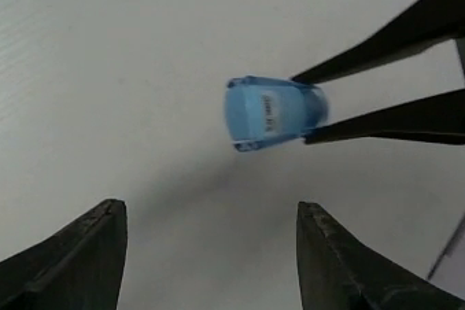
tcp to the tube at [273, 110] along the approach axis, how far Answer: 5.6 centimetres
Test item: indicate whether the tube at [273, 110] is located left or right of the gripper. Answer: right
